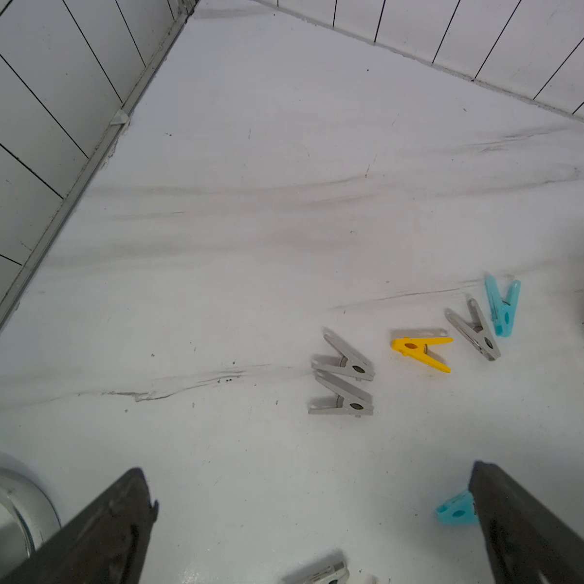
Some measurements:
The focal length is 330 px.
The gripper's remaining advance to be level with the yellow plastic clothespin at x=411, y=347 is 18.7 cm.
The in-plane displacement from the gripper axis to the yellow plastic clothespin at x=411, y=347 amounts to 10.2 cm to the right and 9.1 cm down.
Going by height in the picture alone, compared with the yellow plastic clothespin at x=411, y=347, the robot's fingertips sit lower.
